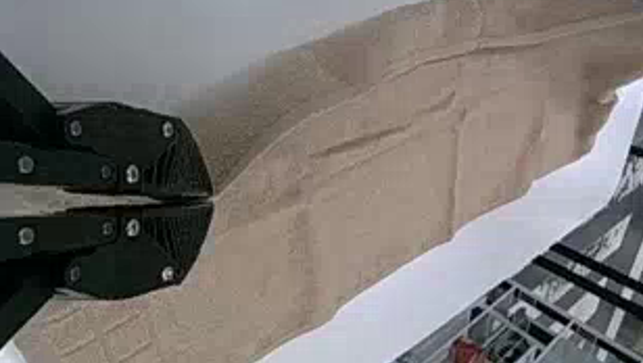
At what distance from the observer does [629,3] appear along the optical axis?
0.431 metres

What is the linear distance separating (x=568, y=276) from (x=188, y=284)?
2519mm

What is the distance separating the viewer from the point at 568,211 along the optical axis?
0.783 m

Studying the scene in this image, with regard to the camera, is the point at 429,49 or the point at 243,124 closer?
the point at 243,124

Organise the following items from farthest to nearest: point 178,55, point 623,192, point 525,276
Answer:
point 623,192 → point 525,276 → point 178,55

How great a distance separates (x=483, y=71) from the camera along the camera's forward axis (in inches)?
19.03

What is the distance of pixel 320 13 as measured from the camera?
13.73 inches

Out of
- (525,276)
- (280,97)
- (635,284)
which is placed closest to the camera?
(280,97)

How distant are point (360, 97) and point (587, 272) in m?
3.992

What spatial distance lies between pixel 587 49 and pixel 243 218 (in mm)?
435

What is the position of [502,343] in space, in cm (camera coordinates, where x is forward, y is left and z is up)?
(254.5, -106.4, -95.4)

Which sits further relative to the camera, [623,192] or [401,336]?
[623,192]

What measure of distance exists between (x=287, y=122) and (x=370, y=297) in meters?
0.263

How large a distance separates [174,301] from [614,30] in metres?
0.506

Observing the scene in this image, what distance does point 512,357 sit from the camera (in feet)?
8.026

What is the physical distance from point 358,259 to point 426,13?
0.809ft

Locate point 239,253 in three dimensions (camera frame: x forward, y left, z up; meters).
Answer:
(0.369, 0.065, -0.058)

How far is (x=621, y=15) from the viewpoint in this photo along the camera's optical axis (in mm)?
430

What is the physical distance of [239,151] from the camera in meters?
0.325

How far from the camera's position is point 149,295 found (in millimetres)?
329

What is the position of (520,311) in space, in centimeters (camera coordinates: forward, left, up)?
(275.3, -127.2, -83.3)

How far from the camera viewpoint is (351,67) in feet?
1.201

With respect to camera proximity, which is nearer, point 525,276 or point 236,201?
point 236,201
